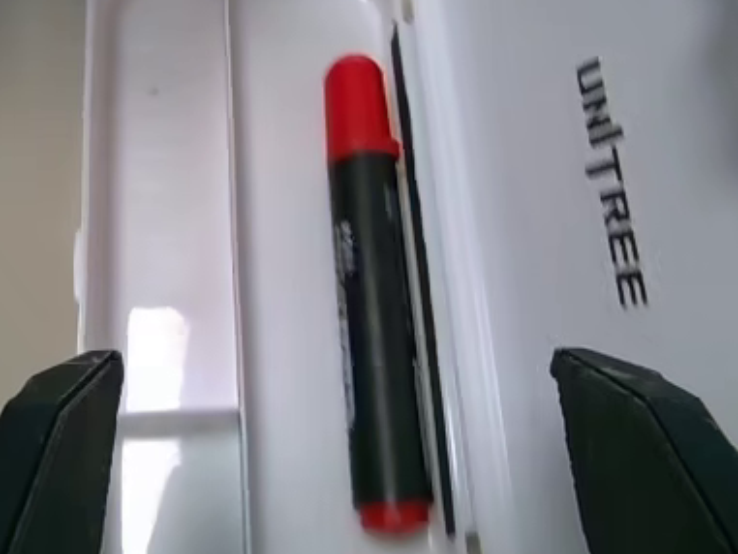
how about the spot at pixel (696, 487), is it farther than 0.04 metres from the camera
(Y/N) Y
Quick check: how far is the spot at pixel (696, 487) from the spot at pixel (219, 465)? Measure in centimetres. Just about 11.4 centimetres.
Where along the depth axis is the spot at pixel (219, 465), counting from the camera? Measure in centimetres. 17.4 centimetres, roughly.
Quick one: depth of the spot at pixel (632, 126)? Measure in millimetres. 153 millimetres from the camera.
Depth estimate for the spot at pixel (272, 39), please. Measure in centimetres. The camera is 21.9 centimetres from the spot at pixel (272, 39).
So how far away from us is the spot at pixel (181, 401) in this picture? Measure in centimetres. Around 17.8 centimetres.
